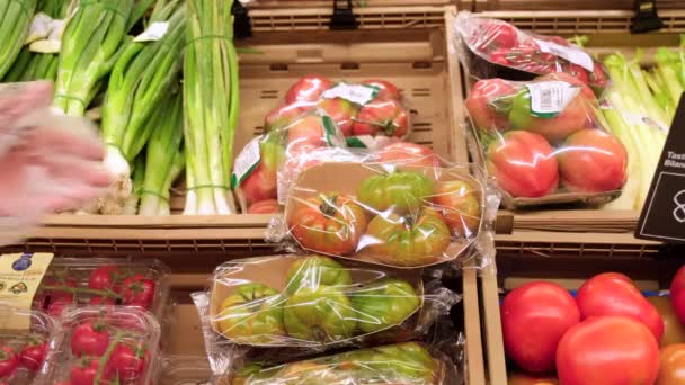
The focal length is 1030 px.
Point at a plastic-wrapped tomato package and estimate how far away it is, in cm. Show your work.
Location: (321, 304)
Edge pixels: (211, 304), (456, 302)
Apparent span = sqrt((456 - 211)^2 + (304 - 302)^2) = 245 px
Real span: about 23.0 cm
Distance = focal length * real span / apparent span = 1030 * 23.0 / 245 = 96.7 cm
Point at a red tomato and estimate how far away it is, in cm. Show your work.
Location: (617, 301)
Edge pixels: (580, 286), (663, 320)
Apparent span = sqrt((663 - 580)^2 + (320 - 286)^2) = 90 px
Real span: about 8.4 cm
Distance = focal length * real span / apparent span = 1030 * 8.4 / 90 = 96.1 cm
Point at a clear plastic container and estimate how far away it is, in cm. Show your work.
Location: (104, 284)
Edge pixels: (38, 287), (168, 283)
Apparent span = sqrt((168 - 38)^2 + (287 - 283)^2) = 130 px
Real span: about 13.9 cm
Distance = focal length * real span / apparent span = 1030 * 13.9 / 130 = 110.1 cm
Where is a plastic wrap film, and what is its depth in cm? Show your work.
Location: (382, 212)
Edge pixels: (274, 221), (481, 212)
Apparent span = sqrt((481 - 274)^2 + (221 - 212)^2) = 207 px
Real span: about 20.2 cm
Distance = focal length * real span / apparent span = 1030 * 20.2 / 207 = 100.5 cm
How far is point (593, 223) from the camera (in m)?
1.05
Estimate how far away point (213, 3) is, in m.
1.32
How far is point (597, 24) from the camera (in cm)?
138.1
